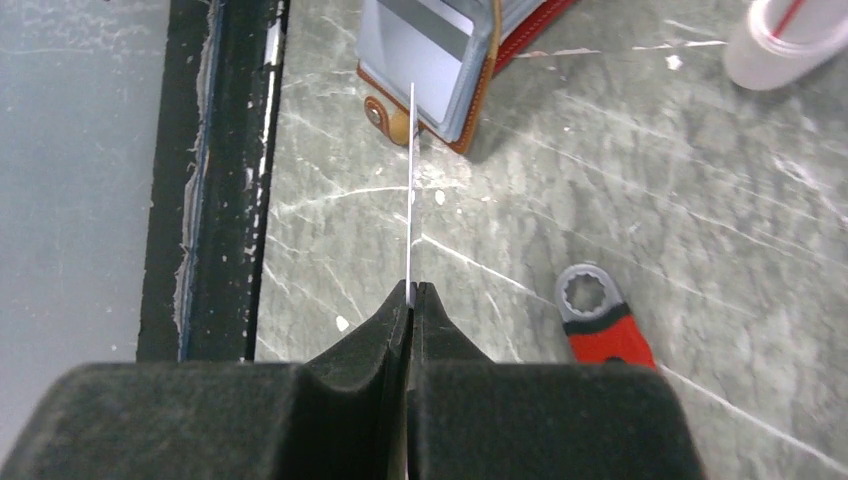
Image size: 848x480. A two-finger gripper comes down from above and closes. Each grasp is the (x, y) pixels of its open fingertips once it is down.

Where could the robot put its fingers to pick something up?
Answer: [[545, 333], [648, 294]]

